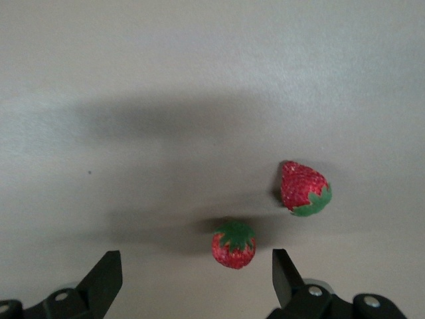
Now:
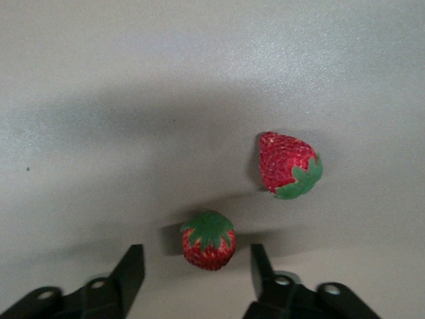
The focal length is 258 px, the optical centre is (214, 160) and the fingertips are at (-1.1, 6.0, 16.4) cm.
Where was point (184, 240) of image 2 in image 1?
[214, 242]
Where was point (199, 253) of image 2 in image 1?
[227, 254]
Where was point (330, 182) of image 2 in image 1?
[336, 205]
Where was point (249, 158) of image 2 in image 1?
[272, 179]
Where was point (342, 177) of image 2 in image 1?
[346, 201]
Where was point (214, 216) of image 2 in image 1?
[241, 224]
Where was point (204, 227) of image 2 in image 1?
[233, 233]
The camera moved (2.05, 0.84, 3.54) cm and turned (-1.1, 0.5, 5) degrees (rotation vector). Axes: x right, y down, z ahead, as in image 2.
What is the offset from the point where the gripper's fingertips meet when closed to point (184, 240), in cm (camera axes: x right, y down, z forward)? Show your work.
Match in image 1: (214, 242)
Lens distortion: small
Corrected for the turn = (214, 242) rotated by (1.1, -0.5, -5) degrees = (219, 236)
Parallax in x = 219 - 184 = 35 px
Pixels from centre = 219 - 214 = 5 px
Depth = (focal length * move right - pixels from centre * move ahead) / parallax = (258 * 2.05 - 5 * 3.54) / 35 = (528.9 - 17.7) / 35 = 511.2 / 35 = 14.6 cm
Right of the camera = (x - centre x) * depth / focal length = (184 - 214) * 14.6 / 258 = -1.7 cm
Down from the camera = (y - centre y) * depth / focal length = (240 - 160) * 14.6 / 258 = 4.5 cm
Offset = (right, down, depth) - fingertips = (-1.7, 4.5, 14.6) - (-1.1, 6.0, 16.4) = (-0.6, -1.5, -1.8) cm
Between the fingers? maybe
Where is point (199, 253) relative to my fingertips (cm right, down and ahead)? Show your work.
Match in image 1: (227, 254)
Lens distortion: small
Corrected for the turn = (227, 254) rotated by (1.1, -0.5, -5) degrees = (233, 247)
Parallax in x = 233 - 199 = 34 px
Pixels from centre = 233 - 214 = 19 px
Depth = (focal length * move right - pixels from centre * move ahead) / parallax = (258 * 2.05 - 19 * 3.54) / 34 = (528.9 - 67.26) / 34 = 461.64 / 34 = 13.6 cm
Right of the camera = (x - centre x) * depth / focal length = (199 - 214) * 13.6 / 258 = -0.8 cm
Down from the camera = (y - centre y) * depth / focal length = (253 - 160) * 13.6 / 258 = 4.9 cm
Offset = (right, down, depth) - fingertips = (-0.8, 4.9, 13.6) - (-1.1, 6.0, 16.4) = (0.3, -1.1, -2.8) cm
Between the fingers? maybe
